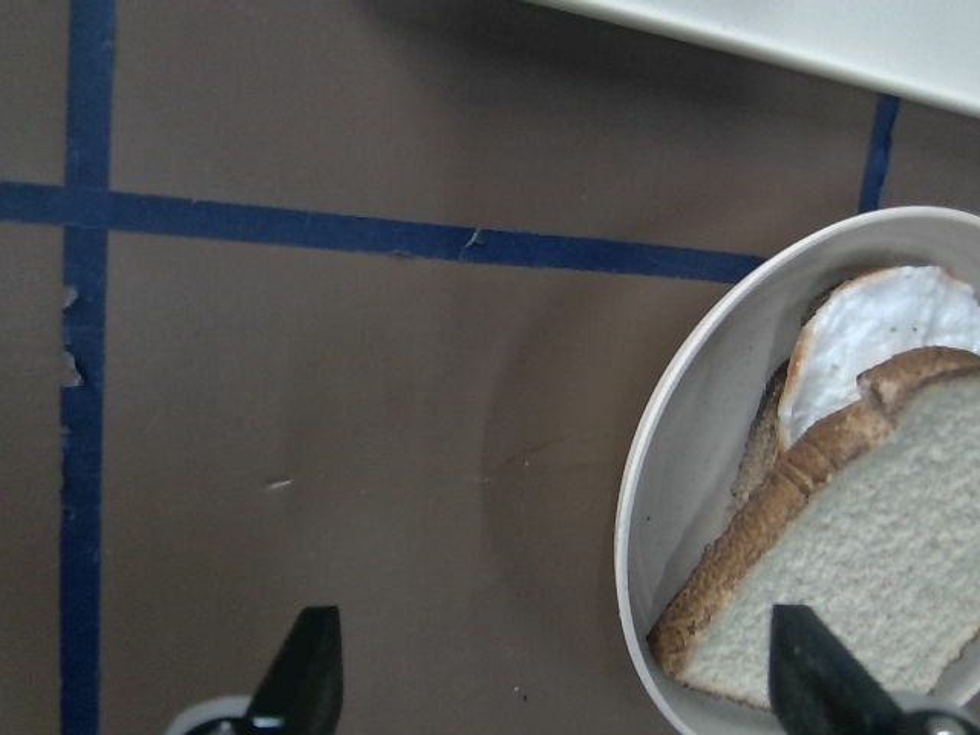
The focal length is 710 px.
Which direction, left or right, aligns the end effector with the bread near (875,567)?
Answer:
Right, as far as I can tell.
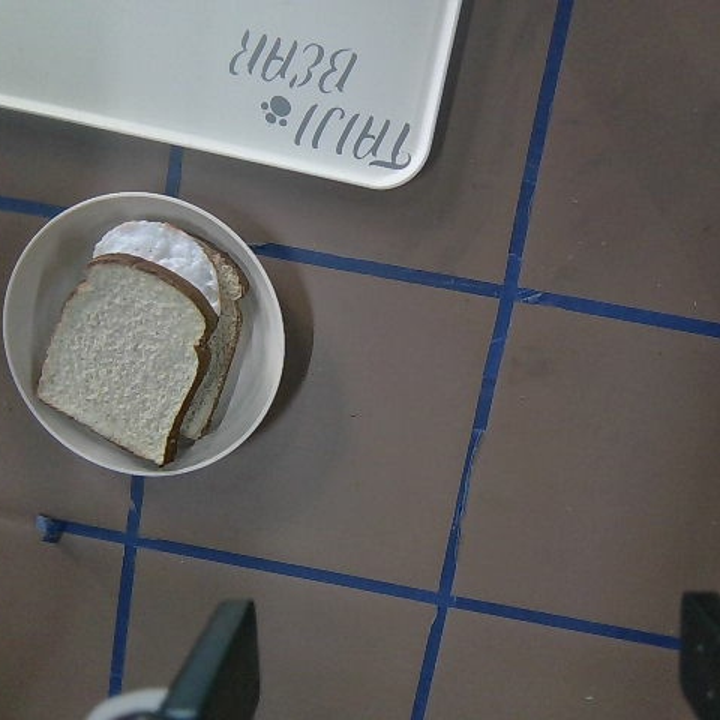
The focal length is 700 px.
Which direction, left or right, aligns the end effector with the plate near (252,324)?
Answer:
Left, as far as I can tell.
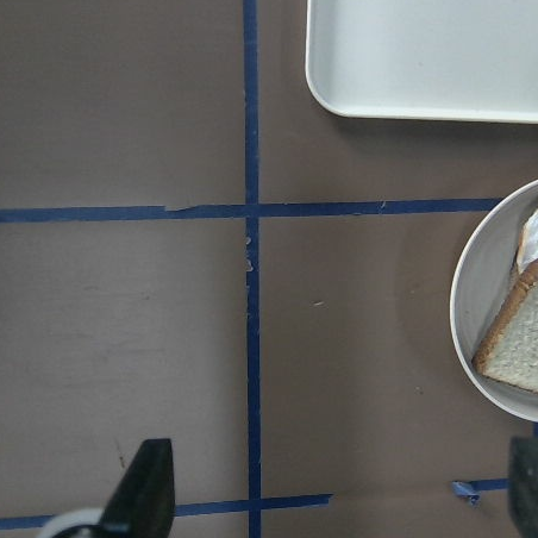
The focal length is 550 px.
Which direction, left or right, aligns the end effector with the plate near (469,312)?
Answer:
Right, as far as I can tell.
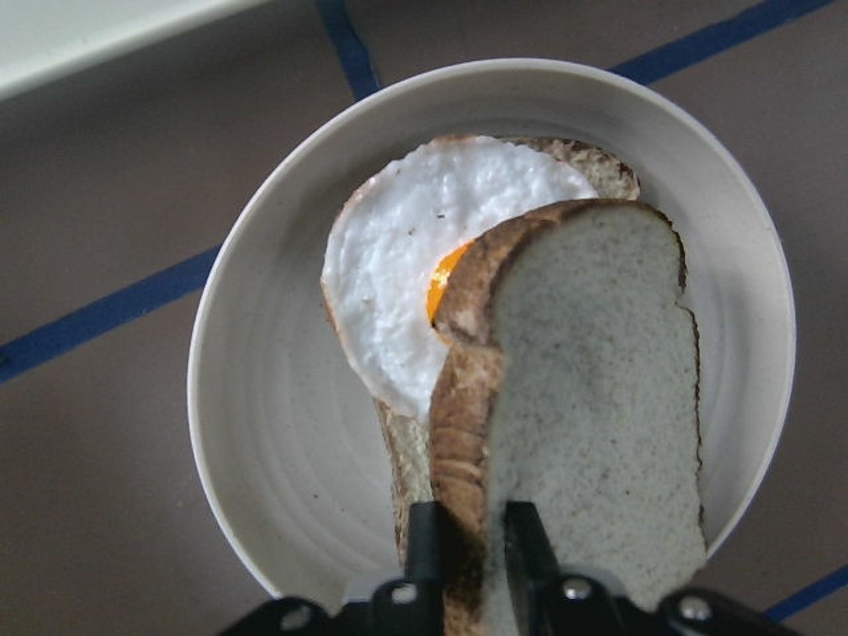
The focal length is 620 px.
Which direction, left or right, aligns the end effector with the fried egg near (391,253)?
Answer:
Left, as far as I can tell.
